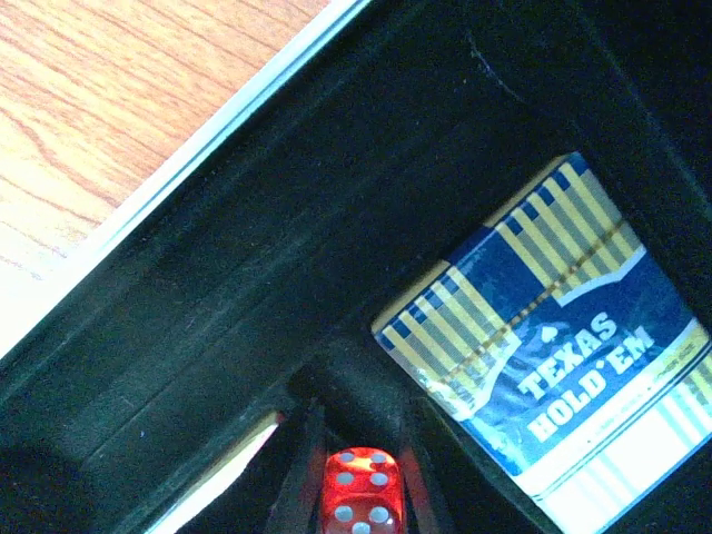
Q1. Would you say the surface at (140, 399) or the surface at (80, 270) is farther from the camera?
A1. surface at (140, 399)

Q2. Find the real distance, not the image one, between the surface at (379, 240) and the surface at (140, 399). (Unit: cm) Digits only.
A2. 7.8

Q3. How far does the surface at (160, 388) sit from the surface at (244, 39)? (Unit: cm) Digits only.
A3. 9.5

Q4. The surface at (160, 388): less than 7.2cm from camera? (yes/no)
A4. No

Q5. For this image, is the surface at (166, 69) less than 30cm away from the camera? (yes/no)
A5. Yes

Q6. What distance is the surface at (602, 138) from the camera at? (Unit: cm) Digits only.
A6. 9.8

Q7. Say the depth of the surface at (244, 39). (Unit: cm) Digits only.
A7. 11.1

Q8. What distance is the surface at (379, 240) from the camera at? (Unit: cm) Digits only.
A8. 11.5

